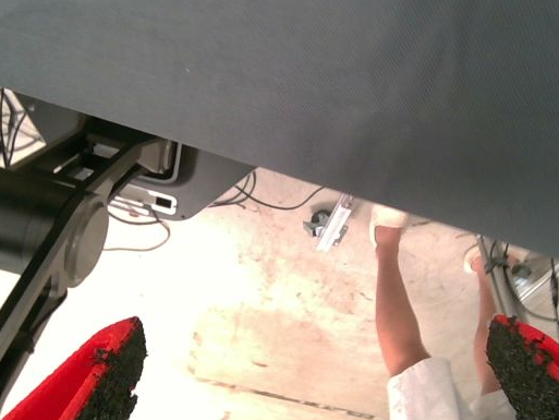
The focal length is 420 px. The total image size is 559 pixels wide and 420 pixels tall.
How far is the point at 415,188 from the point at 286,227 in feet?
4.451

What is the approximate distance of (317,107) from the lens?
0.647 feet

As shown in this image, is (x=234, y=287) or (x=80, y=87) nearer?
(x=80, y=87)

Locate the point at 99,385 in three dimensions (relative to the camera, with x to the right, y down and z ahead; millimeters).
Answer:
(-31, 31, 71)

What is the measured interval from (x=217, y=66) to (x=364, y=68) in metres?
0.065

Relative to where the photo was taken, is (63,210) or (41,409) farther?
(63,210)

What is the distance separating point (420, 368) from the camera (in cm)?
82.6

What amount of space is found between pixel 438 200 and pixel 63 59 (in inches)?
7.72

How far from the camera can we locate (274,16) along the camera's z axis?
0.573 feet

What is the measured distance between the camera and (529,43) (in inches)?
6.62

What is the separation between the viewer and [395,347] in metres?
0.889

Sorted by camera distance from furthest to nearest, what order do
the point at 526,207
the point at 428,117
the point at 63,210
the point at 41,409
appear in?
the point at 63,210, the point at 526,207, the point at 428,117, the point at 41,409

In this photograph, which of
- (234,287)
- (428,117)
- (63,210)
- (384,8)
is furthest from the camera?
(234,287)

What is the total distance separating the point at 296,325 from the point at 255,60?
191.0 cm

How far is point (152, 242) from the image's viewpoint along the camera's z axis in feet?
5.658

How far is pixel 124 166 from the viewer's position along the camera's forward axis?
69.4 cm

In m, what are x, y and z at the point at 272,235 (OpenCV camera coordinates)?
(-0.025, 0.097, 1.608)

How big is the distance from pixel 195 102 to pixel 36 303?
36.7 centimetres

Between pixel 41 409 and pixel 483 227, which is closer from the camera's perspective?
pixel 41 409

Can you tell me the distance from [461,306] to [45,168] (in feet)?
5.396

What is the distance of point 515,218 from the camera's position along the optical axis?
22.3 centimetres

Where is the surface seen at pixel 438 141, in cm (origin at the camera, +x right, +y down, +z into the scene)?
(7.5, -3.2, 20.1)

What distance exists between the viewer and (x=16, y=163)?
0.589 metres
